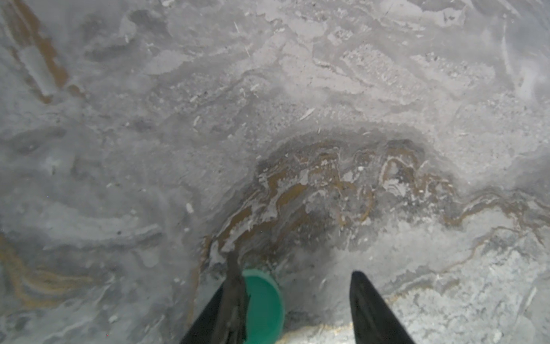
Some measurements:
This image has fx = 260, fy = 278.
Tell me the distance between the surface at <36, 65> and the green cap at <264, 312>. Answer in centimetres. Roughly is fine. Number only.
12
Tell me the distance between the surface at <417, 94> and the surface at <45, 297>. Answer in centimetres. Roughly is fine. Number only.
17
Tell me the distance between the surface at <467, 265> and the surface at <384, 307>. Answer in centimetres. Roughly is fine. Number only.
7
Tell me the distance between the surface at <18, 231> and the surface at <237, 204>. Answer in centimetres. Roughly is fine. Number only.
8
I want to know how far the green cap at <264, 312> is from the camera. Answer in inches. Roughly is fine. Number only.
4
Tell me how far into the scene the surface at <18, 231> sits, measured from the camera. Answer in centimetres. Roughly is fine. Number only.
10
